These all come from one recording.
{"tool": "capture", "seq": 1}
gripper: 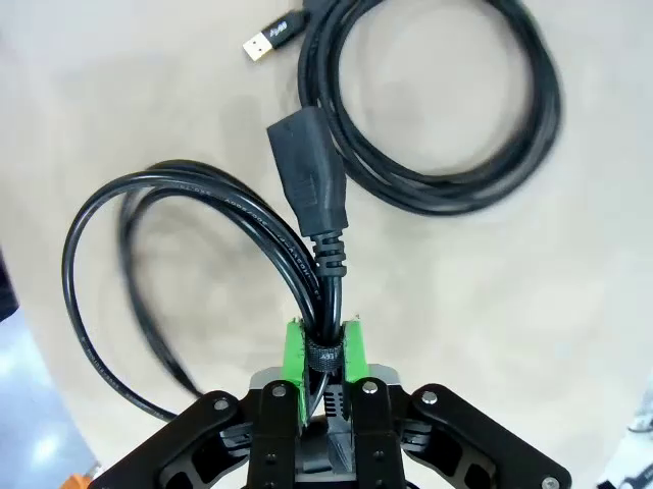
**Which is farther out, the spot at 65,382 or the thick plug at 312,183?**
The spot at 65,382

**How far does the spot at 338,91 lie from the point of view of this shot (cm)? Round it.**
18 centimeters

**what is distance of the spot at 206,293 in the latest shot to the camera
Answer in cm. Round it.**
22 centimeters

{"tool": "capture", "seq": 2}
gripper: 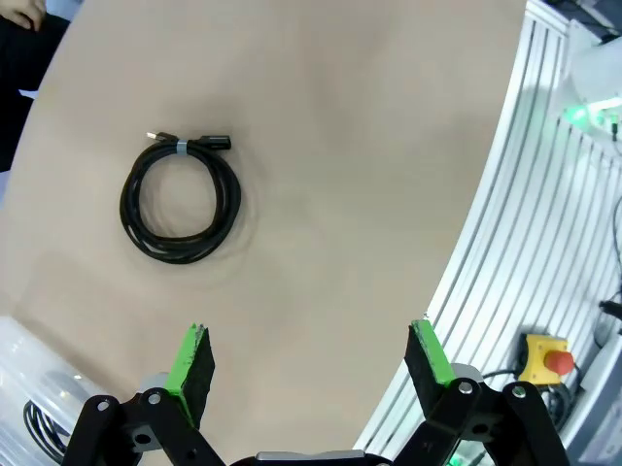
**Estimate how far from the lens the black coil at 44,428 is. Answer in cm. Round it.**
37 centimeters

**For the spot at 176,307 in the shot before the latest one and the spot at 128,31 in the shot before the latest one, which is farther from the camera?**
The spot at 176,307 in the shot before the latest one

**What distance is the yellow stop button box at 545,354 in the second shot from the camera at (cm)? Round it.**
45 centimeters

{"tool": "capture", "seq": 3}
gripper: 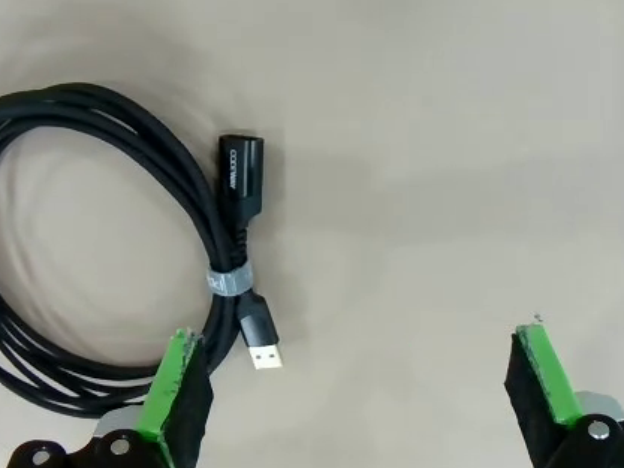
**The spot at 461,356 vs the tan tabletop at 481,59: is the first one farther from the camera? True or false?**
True

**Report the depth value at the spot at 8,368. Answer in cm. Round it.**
25 centimeters

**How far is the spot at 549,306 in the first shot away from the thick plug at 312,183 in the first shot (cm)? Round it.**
22 centimeters

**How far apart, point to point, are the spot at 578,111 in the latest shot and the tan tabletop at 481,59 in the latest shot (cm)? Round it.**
5 centimeters

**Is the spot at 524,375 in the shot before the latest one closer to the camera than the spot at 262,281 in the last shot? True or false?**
False

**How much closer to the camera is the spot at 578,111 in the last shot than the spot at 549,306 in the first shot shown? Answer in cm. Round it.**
3 centimeters

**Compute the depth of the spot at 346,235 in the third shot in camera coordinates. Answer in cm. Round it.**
22 centimeters

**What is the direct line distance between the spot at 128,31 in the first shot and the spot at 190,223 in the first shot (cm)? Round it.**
12 centimeters

